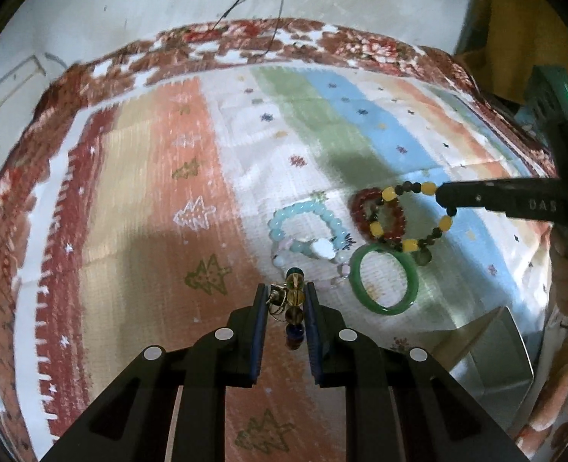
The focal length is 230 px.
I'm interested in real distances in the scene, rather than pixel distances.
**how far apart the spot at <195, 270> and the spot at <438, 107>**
The vector from the spot at <195, 270> to the spot at <438, 107> has a length of 73.1 cm.

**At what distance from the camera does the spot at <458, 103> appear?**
The range from the camera to the spot at <458, 103> is 60.8 cm.

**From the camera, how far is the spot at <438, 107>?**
Relative to the camera, the spot at <438, 107> sits at a depth of 50.1 cm.

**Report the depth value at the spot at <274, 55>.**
Along the camera's viewing axis, the spot at <274, 55> is 53.4 cm out.

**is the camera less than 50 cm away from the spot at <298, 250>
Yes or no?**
Yes.

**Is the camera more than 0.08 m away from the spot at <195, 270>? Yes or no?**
Yes.

